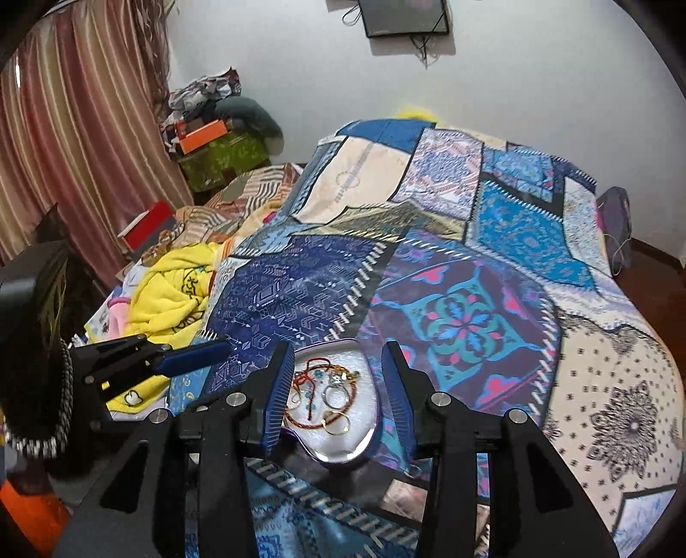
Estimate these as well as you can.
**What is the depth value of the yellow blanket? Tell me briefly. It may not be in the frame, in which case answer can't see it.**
The yellow blanket appears at a camera distance of 454 mm.

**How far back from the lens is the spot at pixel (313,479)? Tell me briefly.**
The spot at pixel (313,479) is at a depth of 161 mm.

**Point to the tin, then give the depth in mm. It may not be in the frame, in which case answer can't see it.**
(343,446), 161 mm

